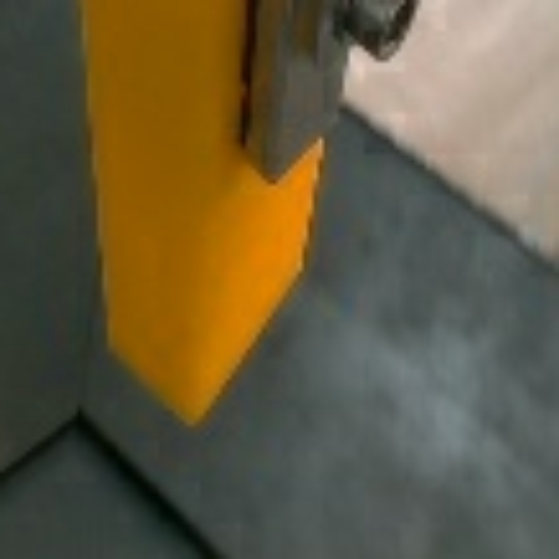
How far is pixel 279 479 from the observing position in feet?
1.349

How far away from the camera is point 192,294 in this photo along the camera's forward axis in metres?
0.169

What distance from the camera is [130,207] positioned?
164mm

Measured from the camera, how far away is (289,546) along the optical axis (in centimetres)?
40.1

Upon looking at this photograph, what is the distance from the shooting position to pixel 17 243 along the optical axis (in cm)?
38.9

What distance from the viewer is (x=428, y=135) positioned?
21.31 inches

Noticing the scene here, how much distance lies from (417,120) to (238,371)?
195 millimetres

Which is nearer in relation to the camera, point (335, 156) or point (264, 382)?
point (264, 382)

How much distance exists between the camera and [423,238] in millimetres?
457

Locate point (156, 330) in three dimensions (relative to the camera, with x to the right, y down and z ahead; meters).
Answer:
(-0.029, 0.009, 0.185)

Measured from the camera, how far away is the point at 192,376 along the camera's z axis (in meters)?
0.188

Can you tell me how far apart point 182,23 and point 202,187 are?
27 mm

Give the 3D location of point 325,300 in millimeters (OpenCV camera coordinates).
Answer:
(24, 8, 443)

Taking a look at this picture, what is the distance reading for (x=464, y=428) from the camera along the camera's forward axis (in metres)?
0.424

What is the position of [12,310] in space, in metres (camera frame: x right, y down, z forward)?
(-0.130, 0.011, 0.381)

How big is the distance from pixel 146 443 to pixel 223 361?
0.762ft

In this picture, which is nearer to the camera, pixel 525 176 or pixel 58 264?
pixel 58 264

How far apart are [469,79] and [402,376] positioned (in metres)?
0.174

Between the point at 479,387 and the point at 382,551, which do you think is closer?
the point at 382,551

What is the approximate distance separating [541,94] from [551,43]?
2.5cm

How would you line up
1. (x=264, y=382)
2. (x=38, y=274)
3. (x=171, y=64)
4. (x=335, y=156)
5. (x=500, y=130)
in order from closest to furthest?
(x=171, y=64), (x=38, y=274), (x=264, y=382), (x=335, y=156), (x=500, y=130)

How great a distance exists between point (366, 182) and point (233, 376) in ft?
0.383

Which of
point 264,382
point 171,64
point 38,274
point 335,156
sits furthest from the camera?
point 335,156
